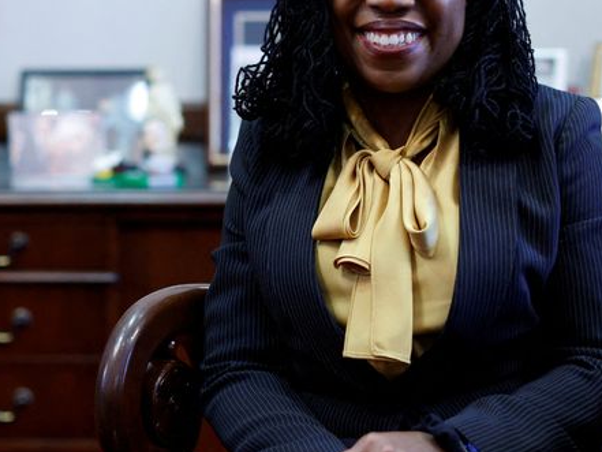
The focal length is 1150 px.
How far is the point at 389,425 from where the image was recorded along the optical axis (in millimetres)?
1522

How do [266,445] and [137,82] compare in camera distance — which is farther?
[137,82]

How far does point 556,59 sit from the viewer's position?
2950 mm

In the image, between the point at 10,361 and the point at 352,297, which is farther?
the point at 10,361

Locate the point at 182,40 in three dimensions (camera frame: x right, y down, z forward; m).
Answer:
(-0.32, -0.50, 3.10)

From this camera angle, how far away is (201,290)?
1.67 meters

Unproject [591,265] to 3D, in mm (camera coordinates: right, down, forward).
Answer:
(379, 52, 1489)

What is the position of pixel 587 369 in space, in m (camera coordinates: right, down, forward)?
(0.37, 0.18, 1.48)

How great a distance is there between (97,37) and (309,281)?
5.87 feet

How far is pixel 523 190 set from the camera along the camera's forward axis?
1.52 m

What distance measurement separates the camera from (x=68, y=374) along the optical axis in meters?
2.69

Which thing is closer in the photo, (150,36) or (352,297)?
(352,297)

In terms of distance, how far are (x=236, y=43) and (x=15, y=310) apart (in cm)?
91

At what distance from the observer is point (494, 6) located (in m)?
1.59

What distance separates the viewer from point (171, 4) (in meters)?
3.10

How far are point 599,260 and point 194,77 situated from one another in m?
1.81

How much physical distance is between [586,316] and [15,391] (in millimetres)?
1613

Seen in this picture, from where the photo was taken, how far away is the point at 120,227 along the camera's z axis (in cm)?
267

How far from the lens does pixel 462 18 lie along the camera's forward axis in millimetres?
1585

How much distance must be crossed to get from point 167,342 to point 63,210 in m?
1.16

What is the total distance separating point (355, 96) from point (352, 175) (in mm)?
148
